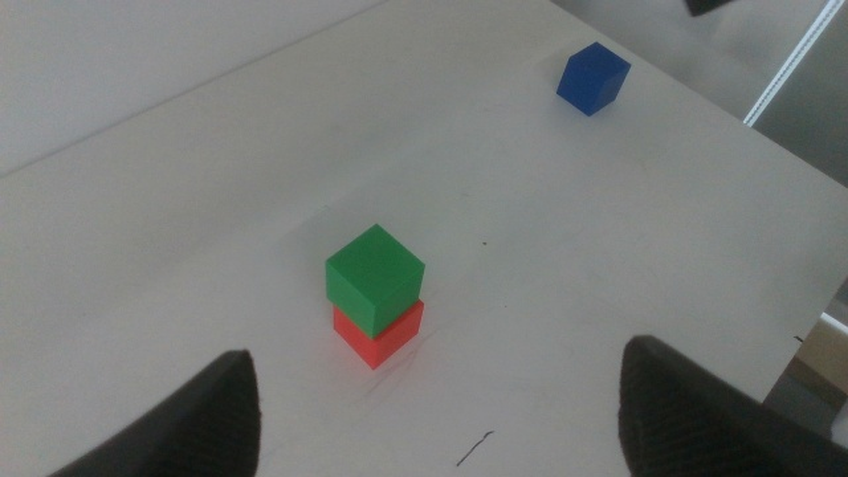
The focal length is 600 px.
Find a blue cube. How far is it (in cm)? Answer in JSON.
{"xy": [596, 68], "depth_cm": 68.2}
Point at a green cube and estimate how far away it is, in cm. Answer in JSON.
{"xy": [375, 270], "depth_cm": 40.8}
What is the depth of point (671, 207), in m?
0.624
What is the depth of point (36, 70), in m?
0.512
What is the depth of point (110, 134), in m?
0.636
